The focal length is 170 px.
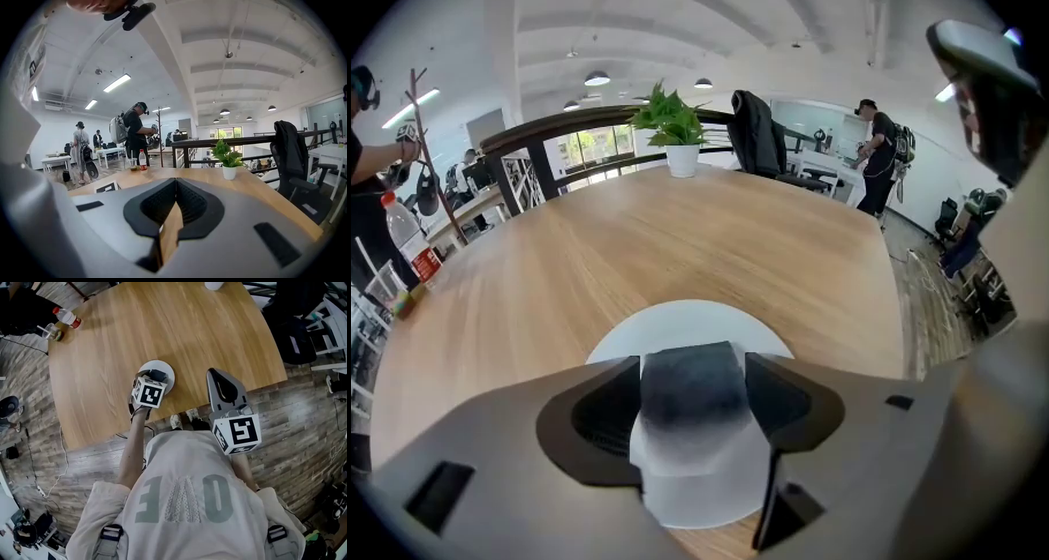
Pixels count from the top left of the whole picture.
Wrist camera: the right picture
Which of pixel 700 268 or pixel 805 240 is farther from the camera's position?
pixel 805 240

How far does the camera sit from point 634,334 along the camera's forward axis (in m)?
0.132

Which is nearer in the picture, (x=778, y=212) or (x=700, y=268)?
(x=700, y=268)

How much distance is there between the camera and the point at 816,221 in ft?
1.012

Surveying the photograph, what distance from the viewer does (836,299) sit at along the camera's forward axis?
16.9 cm

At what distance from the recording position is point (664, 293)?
17.2cm

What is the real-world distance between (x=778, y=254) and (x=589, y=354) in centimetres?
24.1

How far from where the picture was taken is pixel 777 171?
3.180ft

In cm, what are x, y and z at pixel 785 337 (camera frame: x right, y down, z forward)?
(7.4, 5.0, 14.0)

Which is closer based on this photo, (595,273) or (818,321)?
(818,321)

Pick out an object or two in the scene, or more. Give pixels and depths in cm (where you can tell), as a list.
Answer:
- black office chair (756,129): 80.4 cm
- round white plate (671,325): 14.1 cm
- white pot (683,162): 44.9 cm
- small dark grey block (684,379)

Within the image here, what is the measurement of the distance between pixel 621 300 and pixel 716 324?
96 millimetres

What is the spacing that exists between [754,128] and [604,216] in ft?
3.414

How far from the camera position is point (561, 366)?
0.366ft

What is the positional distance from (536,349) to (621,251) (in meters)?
0.152

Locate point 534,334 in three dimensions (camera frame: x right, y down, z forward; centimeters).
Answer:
(-16.1, 5.5, 12.7)

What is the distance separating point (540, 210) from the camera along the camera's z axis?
1.139 feet

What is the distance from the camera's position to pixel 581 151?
4645 millimetres
